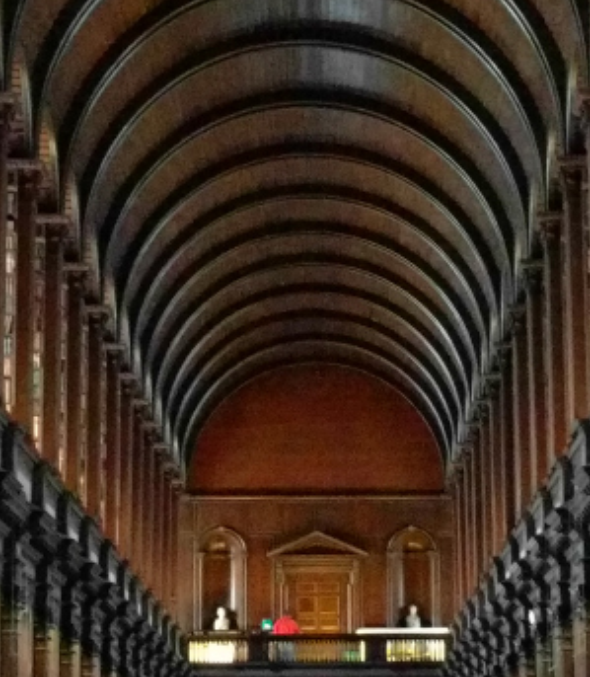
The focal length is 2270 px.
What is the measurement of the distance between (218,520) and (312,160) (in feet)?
50.0

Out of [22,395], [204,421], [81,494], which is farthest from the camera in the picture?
[204,421]

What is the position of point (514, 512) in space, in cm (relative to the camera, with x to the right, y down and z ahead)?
(357, 283, 3698)

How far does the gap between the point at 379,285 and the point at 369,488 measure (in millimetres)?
7858

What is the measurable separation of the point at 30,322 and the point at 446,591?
27.5 meters

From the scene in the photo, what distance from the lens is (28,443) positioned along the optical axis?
27169 millimetres

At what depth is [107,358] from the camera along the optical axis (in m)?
39.1

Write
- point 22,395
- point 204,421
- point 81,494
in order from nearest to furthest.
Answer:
point 22,395
point 81,494
point 204,421

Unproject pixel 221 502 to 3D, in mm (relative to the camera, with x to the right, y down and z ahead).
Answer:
(-1749, 3923, 54347)

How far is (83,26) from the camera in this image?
30319mm

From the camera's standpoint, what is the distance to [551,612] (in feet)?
97.4

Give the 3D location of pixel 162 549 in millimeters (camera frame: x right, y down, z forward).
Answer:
(-2892, 4618, 49627)

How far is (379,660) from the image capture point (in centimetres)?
5161

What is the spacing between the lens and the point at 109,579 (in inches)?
1383

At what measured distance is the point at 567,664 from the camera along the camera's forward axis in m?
28.4

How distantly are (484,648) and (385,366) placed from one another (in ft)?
45.3

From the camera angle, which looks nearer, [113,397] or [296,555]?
[113,397]

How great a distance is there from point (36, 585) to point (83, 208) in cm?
748

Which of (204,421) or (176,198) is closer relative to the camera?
(176,198)

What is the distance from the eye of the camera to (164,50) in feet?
111

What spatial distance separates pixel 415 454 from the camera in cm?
5513

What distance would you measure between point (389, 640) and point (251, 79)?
18972mm

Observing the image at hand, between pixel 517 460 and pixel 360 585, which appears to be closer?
pixel 517 460
